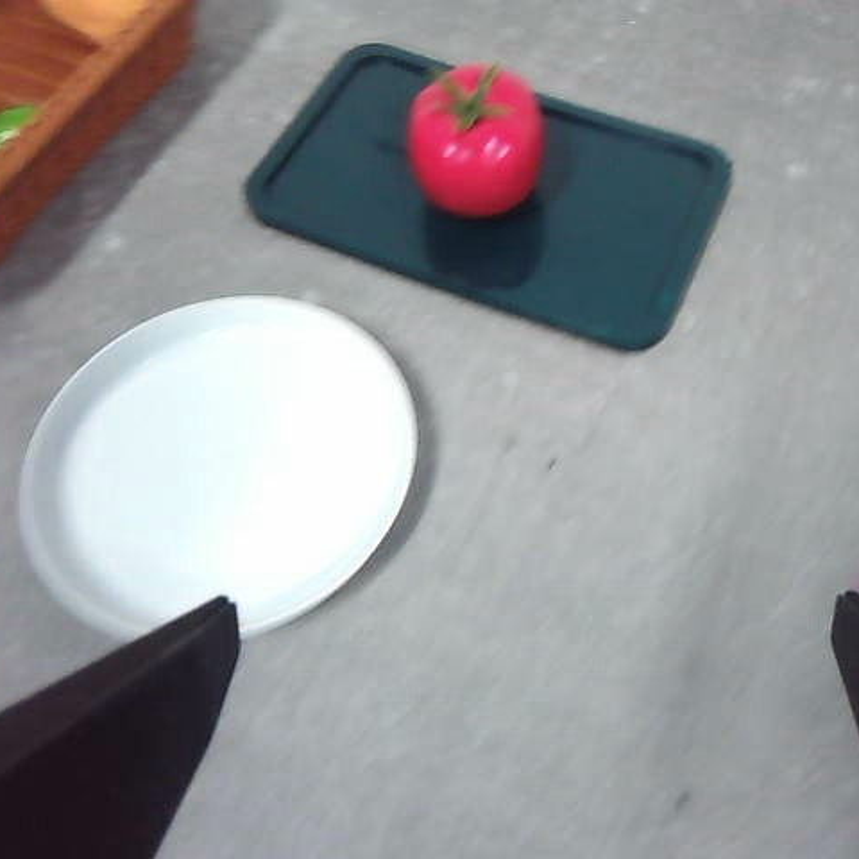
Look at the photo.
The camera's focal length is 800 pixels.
Q: Is the width of the tomato above 0.2m?
[A] No
[B] Yes
A: A
Q: Length of the straight line joining the dark tray seen at [595, 258] and the tomato seen at [475, 120]?
[A] 0.100m
[B] 0.153m
A: A
